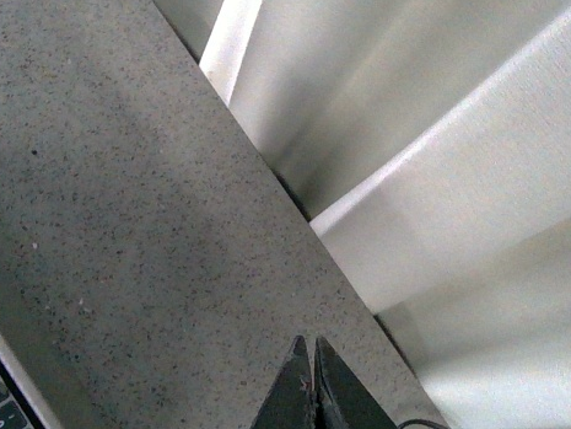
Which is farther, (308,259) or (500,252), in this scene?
(308,259)

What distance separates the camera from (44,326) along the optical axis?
0.292 metres

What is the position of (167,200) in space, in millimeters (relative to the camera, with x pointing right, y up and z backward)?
(-89, 10, -366)

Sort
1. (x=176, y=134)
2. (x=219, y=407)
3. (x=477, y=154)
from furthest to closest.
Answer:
1. (x=176, y=134)
2. (x=219, y=407)
3. (x=477, y=154)

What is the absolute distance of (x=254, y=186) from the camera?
40.5 cm

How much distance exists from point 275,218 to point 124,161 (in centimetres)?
12.6

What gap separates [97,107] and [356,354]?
0.912ft

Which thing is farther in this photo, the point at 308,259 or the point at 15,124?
the point at 308,259

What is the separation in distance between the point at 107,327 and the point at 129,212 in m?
0.086

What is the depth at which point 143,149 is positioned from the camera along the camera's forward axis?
1.234 feet

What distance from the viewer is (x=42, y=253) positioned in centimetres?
31.1

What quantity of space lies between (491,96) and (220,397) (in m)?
0.242

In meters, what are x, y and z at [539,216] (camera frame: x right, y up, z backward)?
(0.131, -0.002, -0.259)

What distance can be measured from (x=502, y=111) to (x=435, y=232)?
0.094 m

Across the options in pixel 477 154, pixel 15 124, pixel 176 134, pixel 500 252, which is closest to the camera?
pixel 477 154

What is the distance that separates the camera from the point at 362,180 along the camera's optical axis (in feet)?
1.155

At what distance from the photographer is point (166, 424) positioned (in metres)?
0.298

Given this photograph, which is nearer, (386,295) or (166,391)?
(166,391)

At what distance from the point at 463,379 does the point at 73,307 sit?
280 millimetres

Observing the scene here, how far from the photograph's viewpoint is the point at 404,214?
0.323 m

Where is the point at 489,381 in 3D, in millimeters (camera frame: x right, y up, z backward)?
(140, -115, -336)

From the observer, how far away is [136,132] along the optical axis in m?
0.381

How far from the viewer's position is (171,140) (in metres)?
0.390
